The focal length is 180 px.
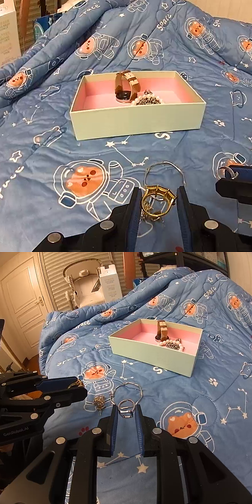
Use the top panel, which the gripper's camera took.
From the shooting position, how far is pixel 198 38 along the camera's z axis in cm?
47.4

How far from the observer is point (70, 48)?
0.452 meters

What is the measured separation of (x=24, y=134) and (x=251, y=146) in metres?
0.388

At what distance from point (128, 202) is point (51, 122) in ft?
0.677

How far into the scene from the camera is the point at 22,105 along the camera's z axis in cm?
34.5

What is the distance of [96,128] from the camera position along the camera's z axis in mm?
252

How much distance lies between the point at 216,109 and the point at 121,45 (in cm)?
29.5

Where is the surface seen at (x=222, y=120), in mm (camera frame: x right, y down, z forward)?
(181, -15, 298)

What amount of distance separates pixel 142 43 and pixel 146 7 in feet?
0.398

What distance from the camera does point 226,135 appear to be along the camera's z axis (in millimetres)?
265

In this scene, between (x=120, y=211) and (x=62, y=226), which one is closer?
(x=120, y=211)

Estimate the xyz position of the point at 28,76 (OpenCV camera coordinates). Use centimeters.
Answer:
(-23.9, -12.2, 37.3)

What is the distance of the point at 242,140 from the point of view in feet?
0.839

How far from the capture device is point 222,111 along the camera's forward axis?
1.050ft

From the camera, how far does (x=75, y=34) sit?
0.429 metres

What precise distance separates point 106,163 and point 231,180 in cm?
14.8

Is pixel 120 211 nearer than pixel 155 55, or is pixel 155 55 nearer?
pixel 120 211

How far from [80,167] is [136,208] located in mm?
132

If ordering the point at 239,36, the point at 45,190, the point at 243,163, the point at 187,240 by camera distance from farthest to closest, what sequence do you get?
the point at 239,36, the point at 243,163, the point at 45,190, the point at 187,240

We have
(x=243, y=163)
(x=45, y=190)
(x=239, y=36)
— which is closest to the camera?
(x=45, y=190)

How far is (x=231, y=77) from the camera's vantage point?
1.520 feet

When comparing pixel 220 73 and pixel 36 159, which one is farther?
pixel 220 73

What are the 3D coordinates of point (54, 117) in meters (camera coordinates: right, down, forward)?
(-0.136, -0.018, 0.313)
